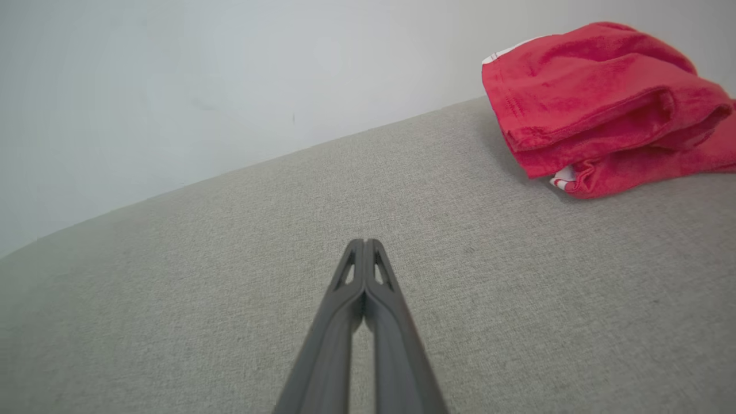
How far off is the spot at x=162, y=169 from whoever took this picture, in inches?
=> About 24.4in.
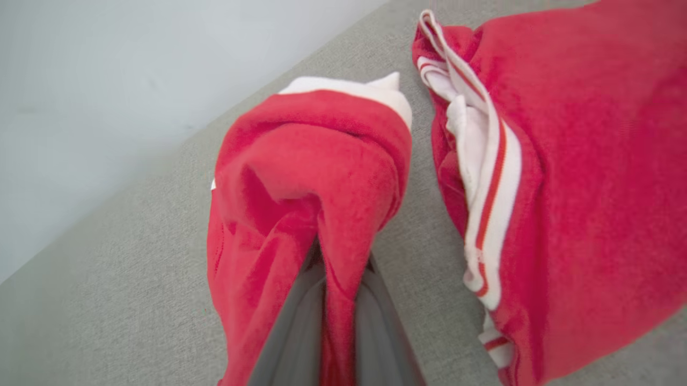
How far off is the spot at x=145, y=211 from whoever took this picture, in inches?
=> About 11.4in.
